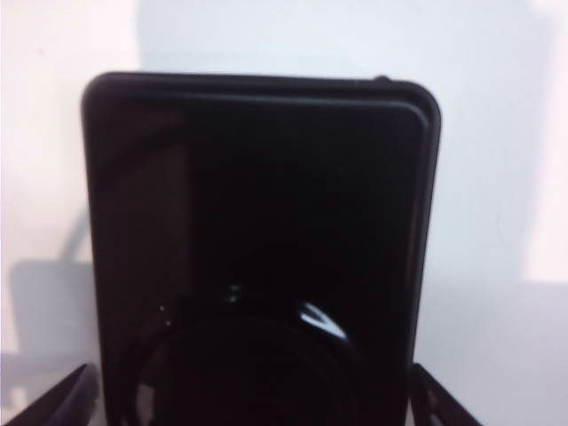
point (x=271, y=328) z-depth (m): 0.083
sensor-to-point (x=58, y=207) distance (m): 0.100
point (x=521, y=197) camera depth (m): 0.090
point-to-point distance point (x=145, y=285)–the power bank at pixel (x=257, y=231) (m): 0.027
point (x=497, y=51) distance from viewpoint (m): 0.083
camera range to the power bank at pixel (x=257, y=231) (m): 0.083
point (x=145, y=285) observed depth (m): 0.087
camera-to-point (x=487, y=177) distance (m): 0.090
